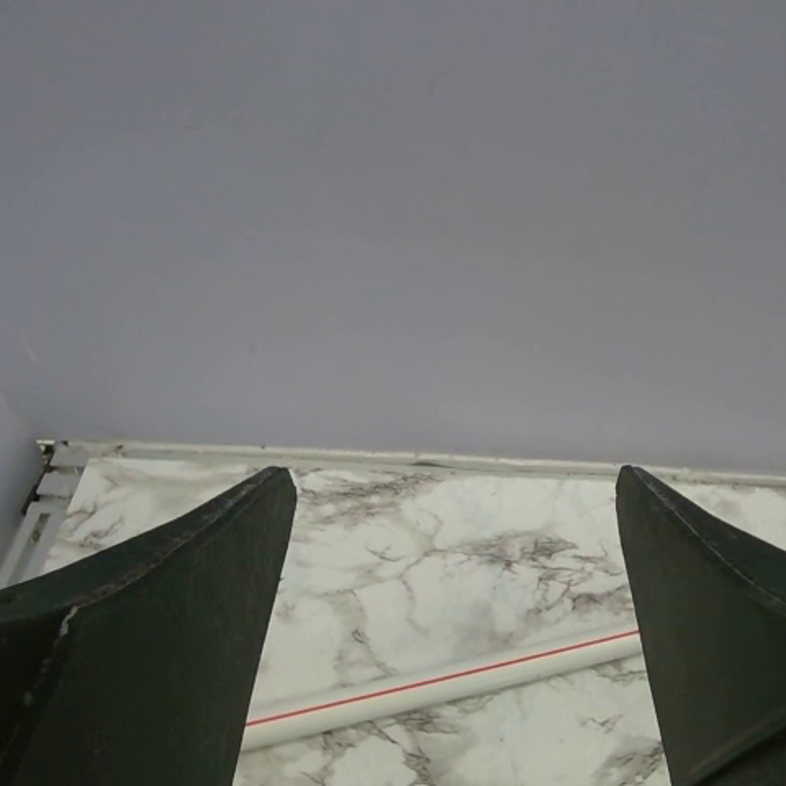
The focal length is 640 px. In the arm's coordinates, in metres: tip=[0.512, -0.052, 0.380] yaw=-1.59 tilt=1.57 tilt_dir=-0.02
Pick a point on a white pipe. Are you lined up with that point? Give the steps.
White pipe: pixel (284, 721)
Spot straight below the gripper: (396, 776)
Gap right in the image ≈ -0.081 m
Gap up in the image ≈ 0.030 m
Image right, in the arm's axes = (cos(yaw), sin(yaw)) = (cos(-1.59), sin(-1.59)) = (-0.019, -1.000)
Image up, in the arm's axes = (-sin(yaw), cos(yaw)) = (1.000, -0.019)
Move = gap right × image right + gap up × image up = -0.081 × (-0.019, -1.000) + 0.030 × (1.000, -0.019) = (0.032, 0.080) m
Target = tip + move = (0.512, -0.052) + (0.032, 0.080) = (0.544, 0.028) m
Length of the move = √(0.032² + 0.080²) = 0.086 m
Lined up (within 0.02 m)? 0.086 ≥ 0.02, so no
